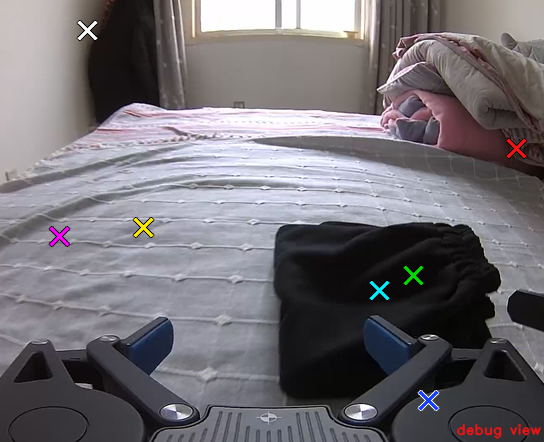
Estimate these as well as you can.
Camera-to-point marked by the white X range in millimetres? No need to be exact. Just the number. 1629
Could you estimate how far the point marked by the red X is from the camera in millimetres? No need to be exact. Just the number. 718
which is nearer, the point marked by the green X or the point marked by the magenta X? point marked by the green X
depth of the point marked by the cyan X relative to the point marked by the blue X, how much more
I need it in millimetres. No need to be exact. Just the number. 227
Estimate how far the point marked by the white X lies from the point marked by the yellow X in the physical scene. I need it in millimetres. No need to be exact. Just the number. 2063
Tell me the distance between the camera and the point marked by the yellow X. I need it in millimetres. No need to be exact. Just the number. 481
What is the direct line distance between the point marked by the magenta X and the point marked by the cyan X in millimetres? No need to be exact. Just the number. 496
